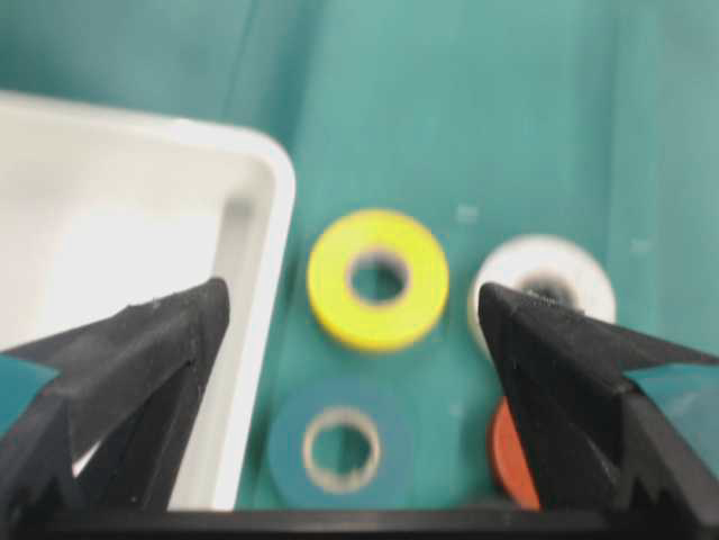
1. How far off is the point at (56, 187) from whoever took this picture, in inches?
16 inches
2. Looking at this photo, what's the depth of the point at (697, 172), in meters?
0.44 meters
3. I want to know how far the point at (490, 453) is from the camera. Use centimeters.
36 centimeters
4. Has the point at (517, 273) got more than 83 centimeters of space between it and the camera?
no
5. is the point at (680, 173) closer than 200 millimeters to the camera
no
